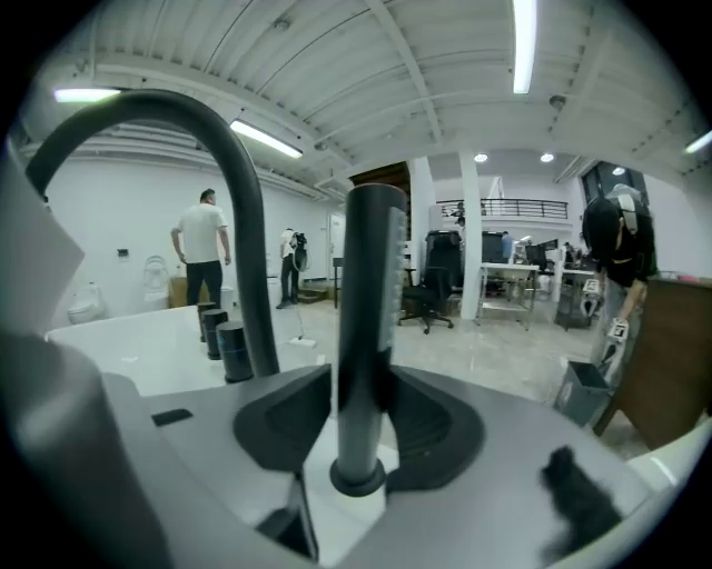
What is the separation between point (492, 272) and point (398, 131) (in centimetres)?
262.3

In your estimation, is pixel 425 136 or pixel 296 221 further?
pixel 296 221

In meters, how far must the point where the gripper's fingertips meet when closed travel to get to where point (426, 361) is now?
1.381

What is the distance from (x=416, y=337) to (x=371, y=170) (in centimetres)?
345.1

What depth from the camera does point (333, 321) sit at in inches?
88.30

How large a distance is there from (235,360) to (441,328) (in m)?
2.142

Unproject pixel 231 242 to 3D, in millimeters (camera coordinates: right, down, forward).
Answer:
(-2454, -792, 2722)

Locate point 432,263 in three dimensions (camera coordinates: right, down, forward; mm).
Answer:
(1002, -281, 2226)

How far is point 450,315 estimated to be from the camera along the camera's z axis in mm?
2419

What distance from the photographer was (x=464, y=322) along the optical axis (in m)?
2.063

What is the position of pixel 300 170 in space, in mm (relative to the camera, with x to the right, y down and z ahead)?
(-1346, -2588, 3289)

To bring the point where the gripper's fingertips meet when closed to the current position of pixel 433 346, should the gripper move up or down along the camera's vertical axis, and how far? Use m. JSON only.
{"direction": "down", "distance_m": 0.544}

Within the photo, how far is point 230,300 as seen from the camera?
2.296 meters

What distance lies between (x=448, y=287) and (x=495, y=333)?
0.810m

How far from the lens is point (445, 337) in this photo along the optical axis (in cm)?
166.7

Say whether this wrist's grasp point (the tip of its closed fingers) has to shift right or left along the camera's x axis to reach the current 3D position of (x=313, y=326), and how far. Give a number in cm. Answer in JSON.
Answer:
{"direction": "left", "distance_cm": 58.4}

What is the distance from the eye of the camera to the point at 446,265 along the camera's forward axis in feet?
6.850

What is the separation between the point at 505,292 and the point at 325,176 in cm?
430.7

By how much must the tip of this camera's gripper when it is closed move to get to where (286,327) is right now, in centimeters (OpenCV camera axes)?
(-91.7, 49.1, 187.2)

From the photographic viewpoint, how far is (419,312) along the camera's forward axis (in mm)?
2217

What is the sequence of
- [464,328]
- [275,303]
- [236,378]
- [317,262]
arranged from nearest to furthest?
[236,378], [464,328], [275,303], [317,262]

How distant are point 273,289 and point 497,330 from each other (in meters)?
3.700

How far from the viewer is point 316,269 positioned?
15.520 ft

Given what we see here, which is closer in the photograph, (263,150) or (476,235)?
(476,235)

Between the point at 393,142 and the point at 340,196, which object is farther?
the point at 340,196

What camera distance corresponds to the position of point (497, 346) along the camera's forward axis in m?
1.350

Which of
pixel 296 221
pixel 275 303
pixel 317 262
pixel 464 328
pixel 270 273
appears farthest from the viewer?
pixel 317 262
